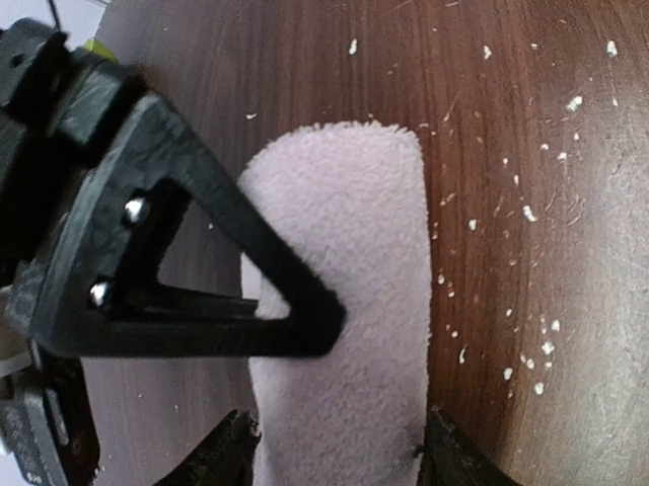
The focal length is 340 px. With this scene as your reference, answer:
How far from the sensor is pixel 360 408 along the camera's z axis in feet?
0.316

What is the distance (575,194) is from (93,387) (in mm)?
437

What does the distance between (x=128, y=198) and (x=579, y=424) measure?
0.153m

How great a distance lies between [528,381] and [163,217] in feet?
0.446

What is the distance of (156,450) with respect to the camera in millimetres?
222

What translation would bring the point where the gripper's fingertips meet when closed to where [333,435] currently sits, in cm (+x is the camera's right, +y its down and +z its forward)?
(-0.1, 0.4, 0.3)

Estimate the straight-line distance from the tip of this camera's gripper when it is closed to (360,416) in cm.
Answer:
0.8

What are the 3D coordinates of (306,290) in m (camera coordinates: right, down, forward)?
(-0.007, 0.010, 0.090)

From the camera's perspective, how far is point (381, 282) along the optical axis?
10.0cm

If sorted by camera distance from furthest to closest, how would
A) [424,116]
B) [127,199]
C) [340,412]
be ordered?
[424,116] > [340,412] > [127,199]

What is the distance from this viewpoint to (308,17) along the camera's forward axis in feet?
0.530

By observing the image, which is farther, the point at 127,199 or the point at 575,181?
the point at 575,181

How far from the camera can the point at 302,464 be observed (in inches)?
3.80

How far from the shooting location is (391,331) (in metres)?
0.101

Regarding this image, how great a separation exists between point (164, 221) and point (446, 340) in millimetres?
107

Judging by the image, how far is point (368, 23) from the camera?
142 mm

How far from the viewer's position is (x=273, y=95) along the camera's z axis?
6.68 inches

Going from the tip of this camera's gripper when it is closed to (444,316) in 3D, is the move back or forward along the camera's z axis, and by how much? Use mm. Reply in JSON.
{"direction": "forward", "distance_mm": 27}

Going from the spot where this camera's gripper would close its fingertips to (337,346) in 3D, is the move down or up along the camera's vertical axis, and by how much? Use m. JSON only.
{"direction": "up", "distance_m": 0.025}

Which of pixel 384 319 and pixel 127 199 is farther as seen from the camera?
pixel 384 319

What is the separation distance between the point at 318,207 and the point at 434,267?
0.174 ft

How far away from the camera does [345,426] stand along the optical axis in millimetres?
96

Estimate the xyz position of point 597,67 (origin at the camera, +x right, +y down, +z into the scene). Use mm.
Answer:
(101, -71, 89)

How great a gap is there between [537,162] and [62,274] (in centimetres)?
14.3

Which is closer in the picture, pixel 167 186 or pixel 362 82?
pixel 167 186

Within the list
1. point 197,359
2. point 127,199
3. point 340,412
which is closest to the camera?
point 127,199

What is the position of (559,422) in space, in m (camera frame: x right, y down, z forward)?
(0.081, 0.061, 0.094)
